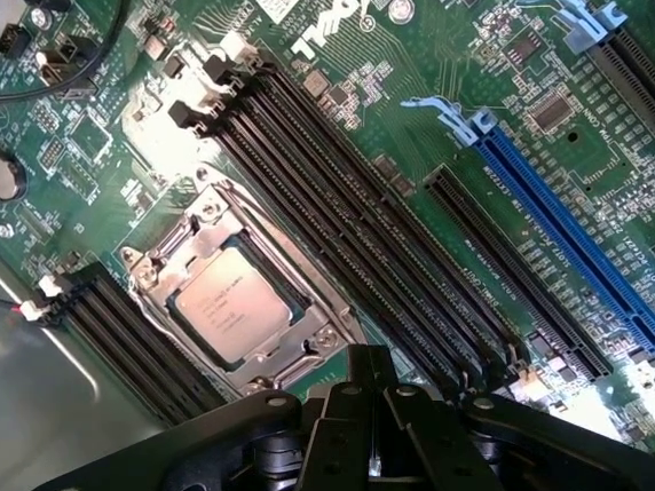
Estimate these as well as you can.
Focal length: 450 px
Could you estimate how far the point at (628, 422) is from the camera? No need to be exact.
About 0.16 metres.
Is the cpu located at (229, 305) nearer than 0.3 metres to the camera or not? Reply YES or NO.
YES.
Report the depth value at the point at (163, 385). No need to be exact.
About 0.22 metres.
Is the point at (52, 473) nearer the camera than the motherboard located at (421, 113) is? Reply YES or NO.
NO.
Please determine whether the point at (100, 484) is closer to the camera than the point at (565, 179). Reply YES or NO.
YES.
